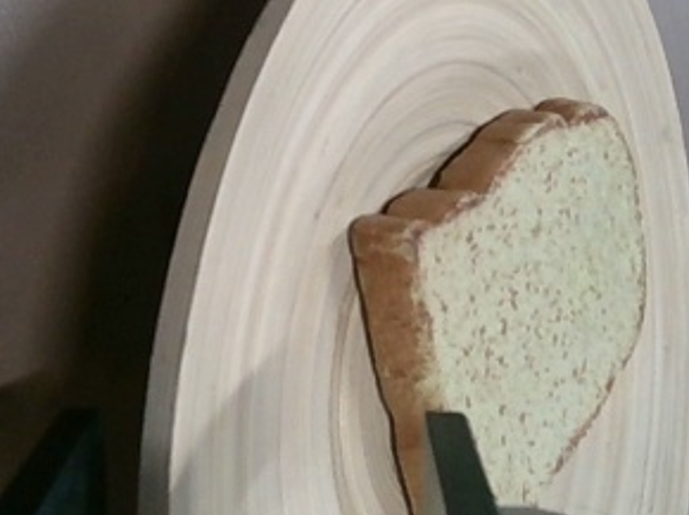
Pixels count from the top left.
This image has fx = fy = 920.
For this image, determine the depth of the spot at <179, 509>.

approx. 16.0 cm

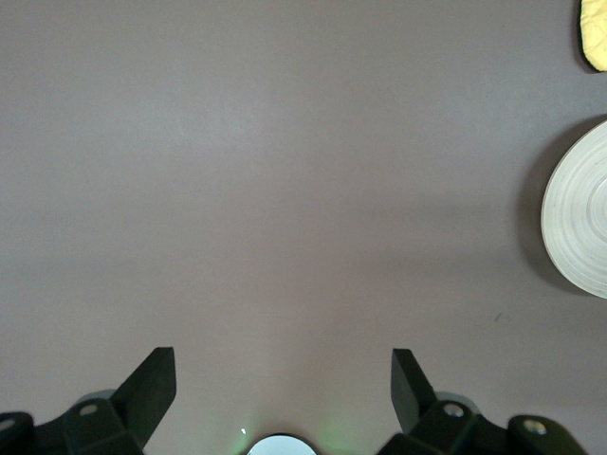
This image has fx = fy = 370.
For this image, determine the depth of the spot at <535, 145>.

approx. 58.3 cm

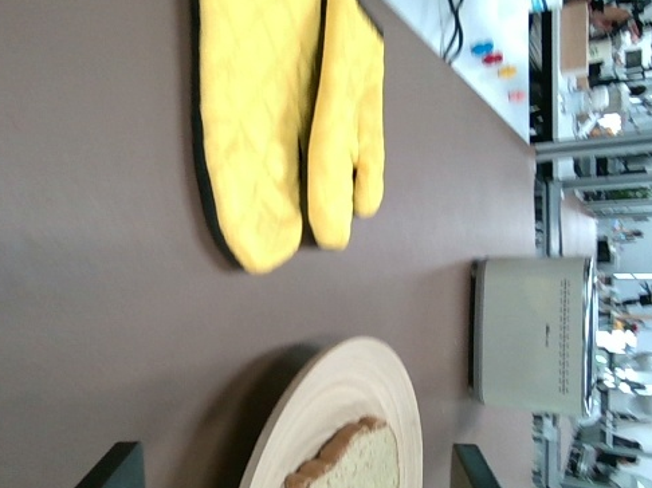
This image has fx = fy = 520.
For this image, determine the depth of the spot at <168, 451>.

approx. 28.8 cm

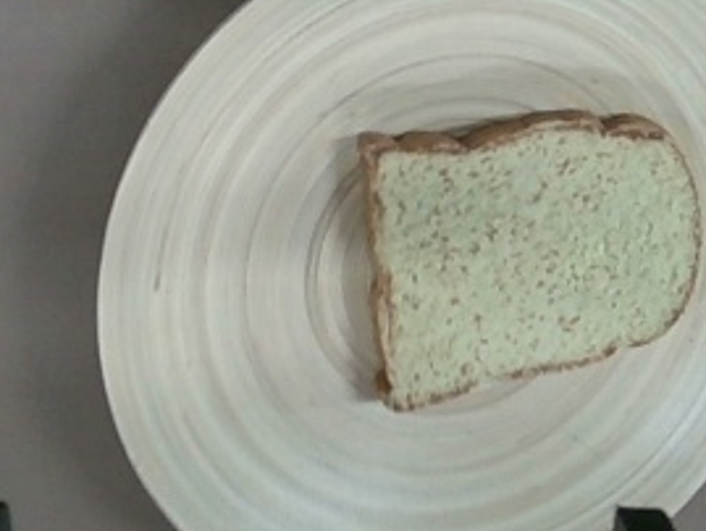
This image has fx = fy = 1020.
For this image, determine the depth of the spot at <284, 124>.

approx. 39.0 cm

